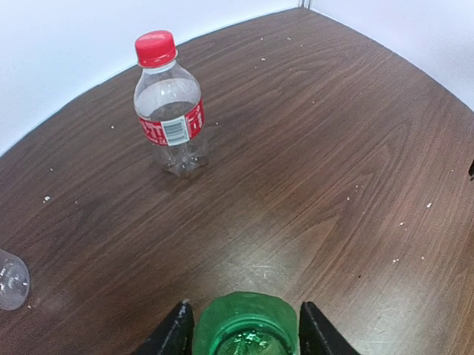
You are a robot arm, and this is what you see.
### When the bulging green bottle at pixel (244, 323) is pulled away from the cap at pixel (155, 47), which side of the bulging green bottle at pixel (244, 323) goes first, left or right?
Right

### If a crop box centered on the cap at pixel (155, 47) were slid until it was centered on the bulging green bottle at pixel (244, 323), would it slide right or left?
Right

### After applying np.flipud to the image, which would appear higher, the bulging green bottle at pixel (244, 323) or the short bottle at pixel (167, 99)?
The bulging green bottle

